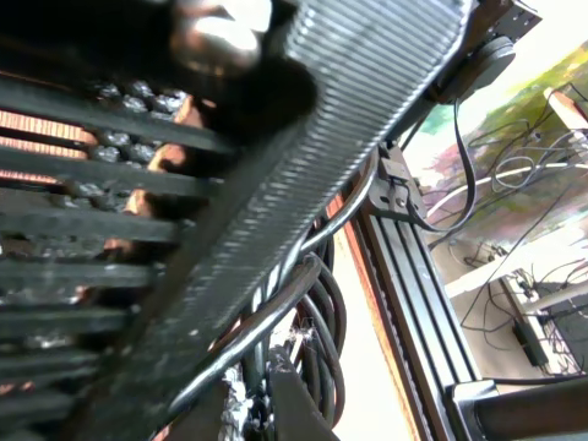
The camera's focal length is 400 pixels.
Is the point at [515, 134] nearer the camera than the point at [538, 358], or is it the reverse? the point at [515, 134]
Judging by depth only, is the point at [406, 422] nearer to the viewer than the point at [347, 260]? yes
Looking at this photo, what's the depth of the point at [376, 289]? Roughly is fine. 0.3 m
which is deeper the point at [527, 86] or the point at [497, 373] the point at [497, 373]
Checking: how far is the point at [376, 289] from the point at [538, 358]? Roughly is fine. 2.1 m
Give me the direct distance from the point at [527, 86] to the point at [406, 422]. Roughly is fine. 1.3 m
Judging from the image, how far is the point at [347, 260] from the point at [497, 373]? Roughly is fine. 1.8 m
